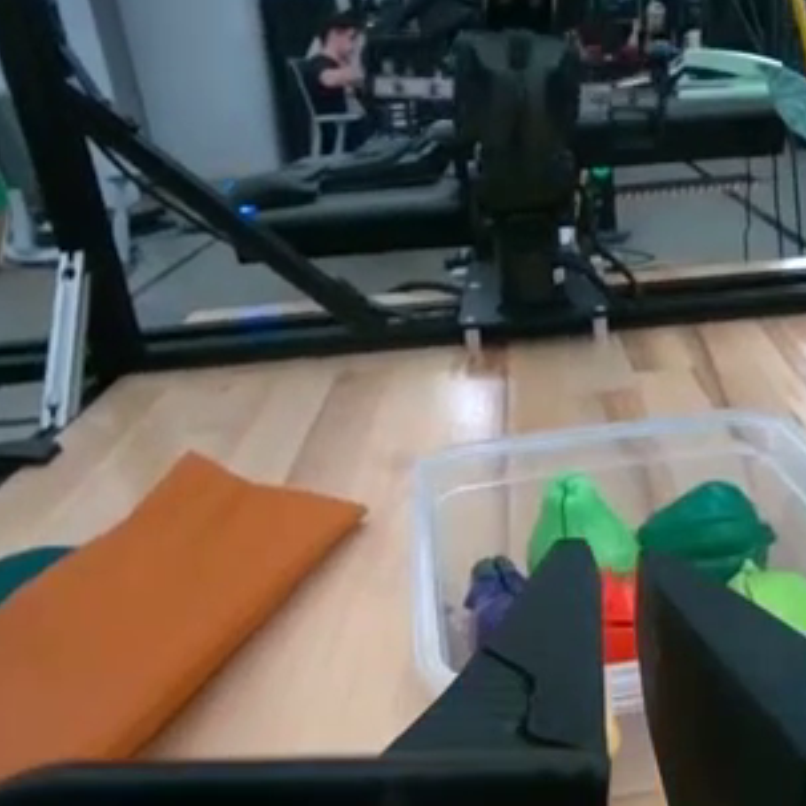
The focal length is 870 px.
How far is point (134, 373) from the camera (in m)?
0.75
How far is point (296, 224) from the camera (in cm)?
104.9
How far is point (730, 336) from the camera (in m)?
0.70
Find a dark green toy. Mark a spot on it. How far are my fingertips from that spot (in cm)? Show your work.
Where the fingertips would meet: pixel (605, 585), depth ~ 10.9 cm
Dark green toy: pixel (706, 530), depth ~ 35.7 cm
Forward = object depth - fingertip depth = 35.7 - 10.9 = 24.8 cm
Right of the fingertips ~ 6.6 cm
Down from the fingertips ~ 2.0 cm
Distance = sqrt(forward**2 + right**2 + down**2) = sqrt(24.8**2 + 6.6**2 + 2.0**2) = 25.7 cm
